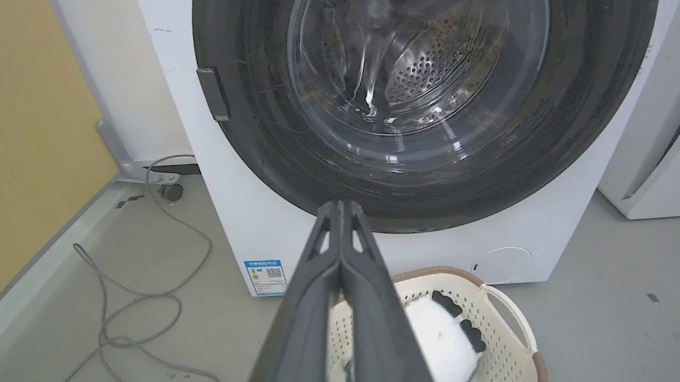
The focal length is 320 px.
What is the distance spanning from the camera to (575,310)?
2.006 feet

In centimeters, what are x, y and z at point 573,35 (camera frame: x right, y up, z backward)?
(25.4, 16.9, -33.4)

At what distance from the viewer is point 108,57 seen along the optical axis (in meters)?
0.89

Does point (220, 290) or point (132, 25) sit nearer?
point (220, 290)

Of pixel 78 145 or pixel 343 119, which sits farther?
pixel 78 145

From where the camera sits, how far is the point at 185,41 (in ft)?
1.20

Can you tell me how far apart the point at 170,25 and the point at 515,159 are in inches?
17.72

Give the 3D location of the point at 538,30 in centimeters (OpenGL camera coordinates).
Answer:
(23.2, 18.8, -36.2)

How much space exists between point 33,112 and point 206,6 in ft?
2.46

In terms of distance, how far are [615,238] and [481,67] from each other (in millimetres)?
641

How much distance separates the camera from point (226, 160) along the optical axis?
1.517ft

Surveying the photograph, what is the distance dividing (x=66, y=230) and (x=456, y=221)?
3.231 feet

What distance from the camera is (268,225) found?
1.769 feet

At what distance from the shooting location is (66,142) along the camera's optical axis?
0.85m

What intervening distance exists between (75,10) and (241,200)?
781mm

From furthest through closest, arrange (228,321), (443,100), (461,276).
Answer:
(228,321), (461,276), (443,100)

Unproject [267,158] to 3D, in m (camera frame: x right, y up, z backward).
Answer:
(-0.096, 0.043, -0.428)

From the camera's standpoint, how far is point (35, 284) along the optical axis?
765mm

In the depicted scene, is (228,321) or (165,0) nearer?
(165,0)

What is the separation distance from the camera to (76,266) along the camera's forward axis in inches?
33.08

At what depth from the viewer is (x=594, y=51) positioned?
334 millimetres

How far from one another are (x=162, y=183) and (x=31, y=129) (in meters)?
0.35

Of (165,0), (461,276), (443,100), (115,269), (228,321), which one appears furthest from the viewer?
(115,269)
